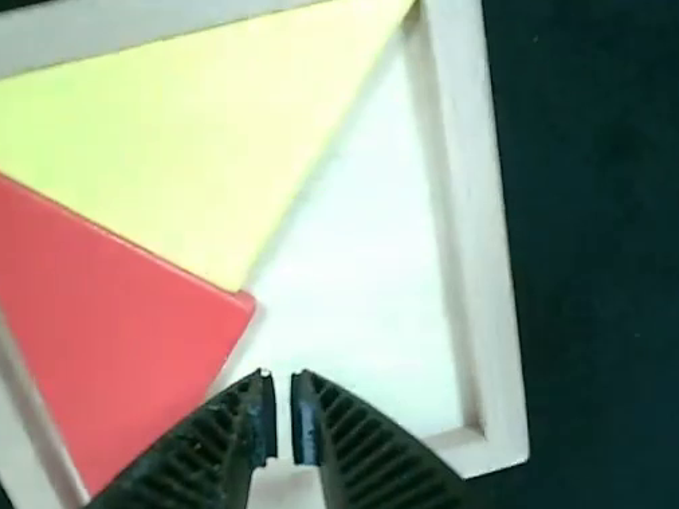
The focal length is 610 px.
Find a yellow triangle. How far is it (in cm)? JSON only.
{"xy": [173, 141], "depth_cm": 12.0}
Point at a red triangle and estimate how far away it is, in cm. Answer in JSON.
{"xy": [93, 345], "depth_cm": 13.3}
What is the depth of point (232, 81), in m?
0.12
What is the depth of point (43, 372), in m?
0.13
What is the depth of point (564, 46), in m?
0.13
